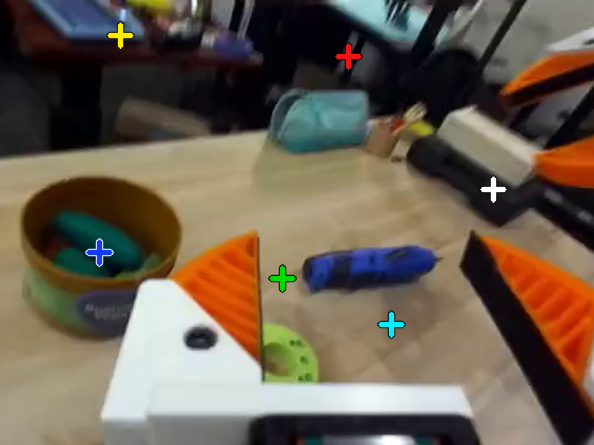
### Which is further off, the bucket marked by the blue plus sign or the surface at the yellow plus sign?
The surface at the yellow plus sign.

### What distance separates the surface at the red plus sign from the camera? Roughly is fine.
300 cm.

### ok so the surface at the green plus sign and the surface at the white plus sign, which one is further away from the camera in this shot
The surface at the white plus sign.

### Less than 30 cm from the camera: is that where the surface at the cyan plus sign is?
No.

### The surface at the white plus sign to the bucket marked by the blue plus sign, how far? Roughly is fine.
70 cm.

